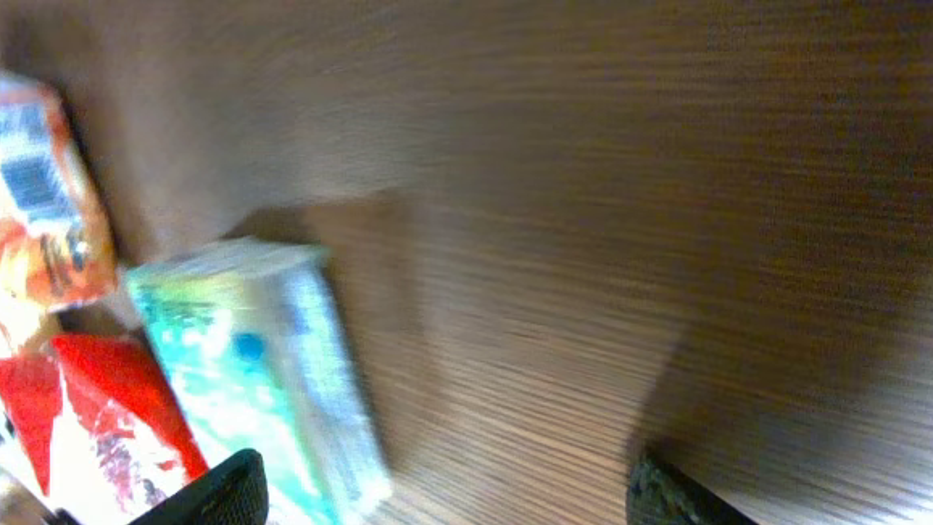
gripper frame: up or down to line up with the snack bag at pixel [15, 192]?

up

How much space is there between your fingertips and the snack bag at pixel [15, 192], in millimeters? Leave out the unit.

165

